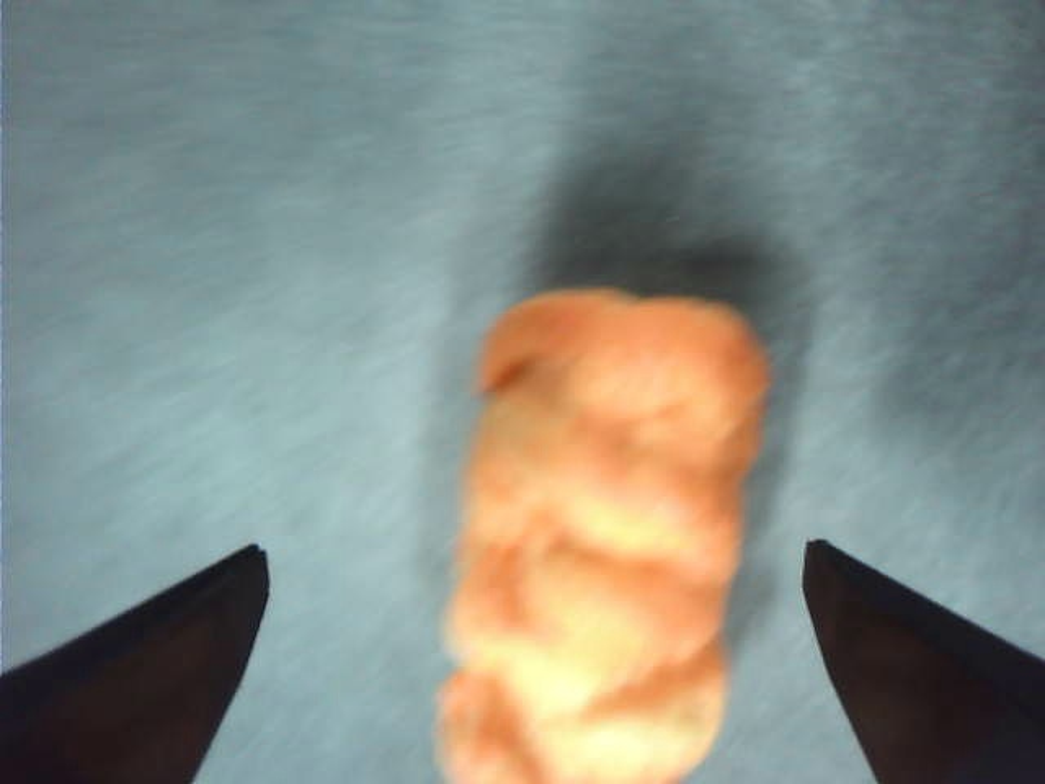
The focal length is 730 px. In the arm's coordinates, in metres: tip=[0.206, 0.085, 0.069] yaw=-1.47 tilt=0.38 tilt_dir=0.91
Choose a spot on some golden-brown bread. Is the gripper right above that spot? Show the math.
Golden-brown bread: pixel (604, 523)
Where the gripper would land: (546, 560)
Offset right in the image: about 0.010 m
Offset up in the image: about 0.007 m
Image right, in the arm's axes = (cos(yaw), sin(yaw)) = (cos(-1.47), sin(-1.47)) = (0.101, -0.995)
Image up, in the arm's axes = (-sin(yaw), cos(yaw)) = (0.995, 0.101)
Move = offset right * image right + offset up * image up = 0.010 * (0.101, -0.995) + 0.007 * (0.995, 0.101) = (0.008, -0.009) m
Target = tip + move = (0.206, 0.085) + (0.008, -0.009) = (0.214, 0.076) m
Distance to move = sqrt(0.008^2 + (-0.009)^2) = 0.012 m
Lined up (within 0.02 m)? 0.012 < 0.02, so yes
